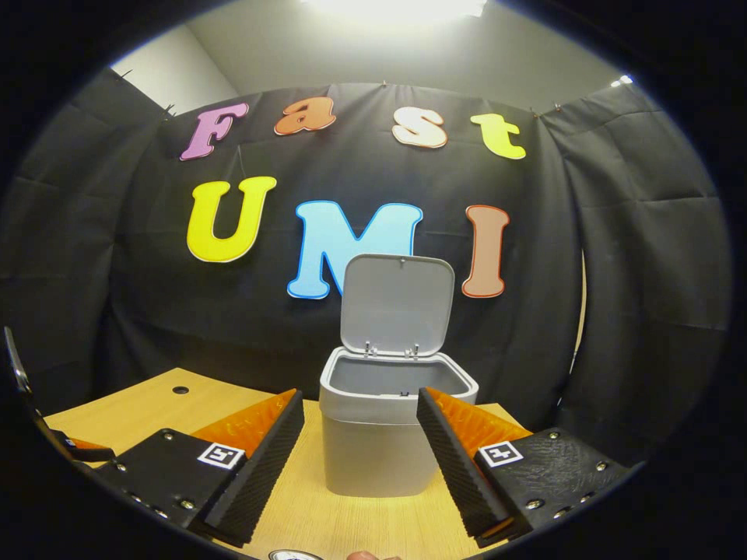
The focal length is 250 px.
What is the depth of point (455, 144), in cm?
62.6
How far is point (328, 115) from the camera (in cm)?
63.6
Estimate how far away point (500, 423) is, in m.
0.089
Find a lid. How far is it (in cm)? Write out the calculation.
Position in the image: (398, 286)
Edge pixels: (342, 302), (449, 308)
Span in pixels = √((449 − 342)² + (308 − 302)²) = 107 px
Real span ≈ 18.8 cm
Depth = focal length × real span ÷ span in pixels = 250 × 18.8 ÷ 107 = 43.9 cm
